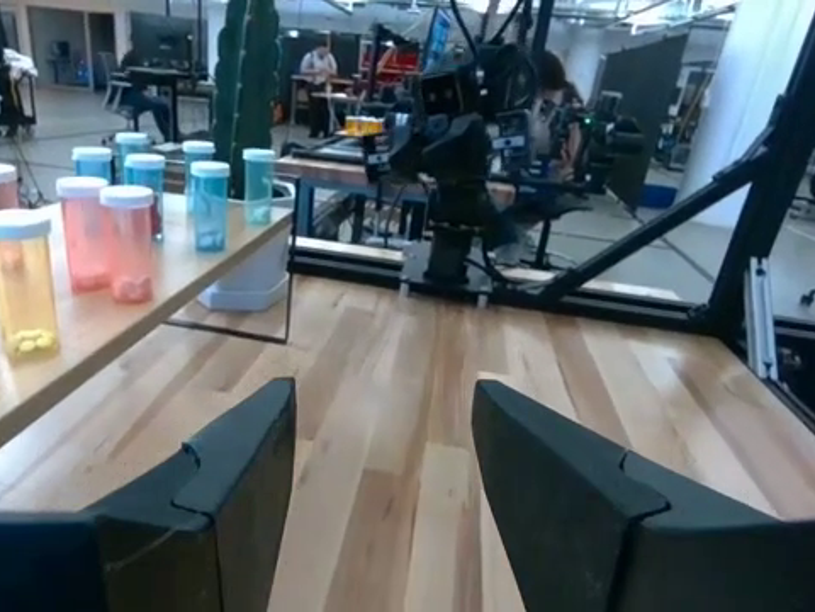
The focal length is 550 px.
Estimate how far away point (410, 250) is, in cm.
87.3
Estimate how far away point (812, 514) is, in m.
0.41
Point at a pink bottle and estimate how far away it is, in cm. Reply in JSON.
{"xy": [124, 198], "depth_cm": 28.1}
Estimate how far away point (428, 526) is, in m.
0.37
